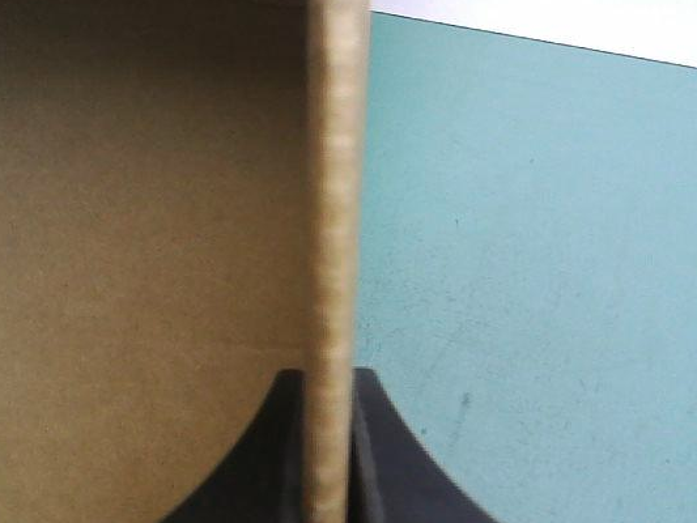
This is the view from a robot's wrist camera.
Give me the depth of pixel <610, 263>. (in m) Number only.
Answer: 0.511
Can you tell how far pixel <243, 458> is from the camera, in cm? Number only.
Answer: 8.7
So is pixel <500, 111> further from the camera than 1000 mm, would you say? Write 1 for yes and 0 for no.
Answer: 0
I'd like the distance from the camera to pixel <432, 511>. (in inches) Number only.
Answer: 3.0
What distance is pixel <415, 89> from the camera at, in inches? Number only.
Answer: 23.6
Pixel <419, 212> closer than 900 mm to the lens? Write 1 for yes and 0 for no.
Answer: 1
